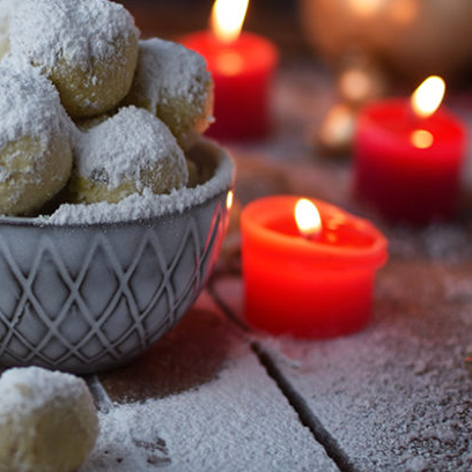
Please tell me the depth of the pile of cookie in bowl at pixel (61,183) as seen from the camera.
Roughly 0.485 m from the viewpoint.

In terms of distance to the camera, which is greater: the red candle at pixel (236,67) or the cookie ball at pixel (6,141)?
The red candle is the farther one.

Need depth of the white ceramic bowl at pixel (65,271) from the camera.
0.487 m or so.

